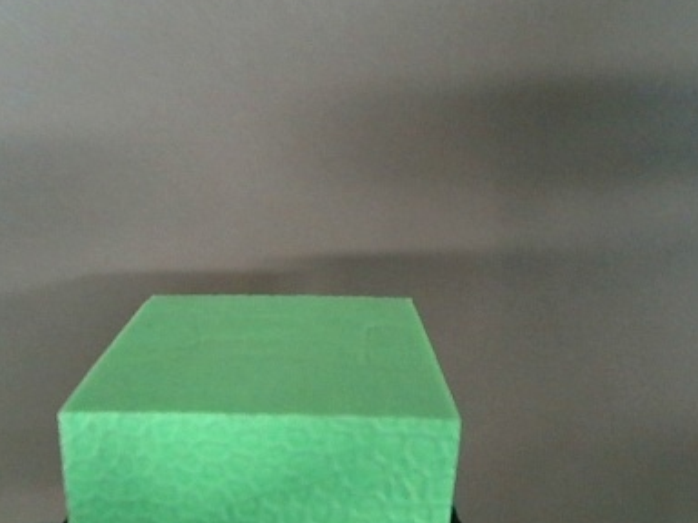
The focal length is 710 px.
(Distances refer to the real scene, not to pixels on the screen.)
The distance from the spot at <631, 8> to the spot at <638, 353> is twelve centimetres.
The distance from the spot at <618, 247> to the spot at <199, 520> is eighteen centimetres.
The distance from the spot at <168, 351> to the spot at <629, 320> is seventeen centimetres.
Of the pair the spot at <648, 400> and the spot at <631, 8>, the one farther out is the spot at <648, 400>.
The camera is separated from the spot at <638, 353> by twenty-five centimetres.
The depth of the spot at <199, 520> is eleven centimetres.
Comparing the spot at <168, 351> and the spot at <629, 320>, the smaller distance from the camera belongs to the spot at <168, 351>.
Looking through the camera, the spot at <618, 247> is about twenty-four centimetres away.
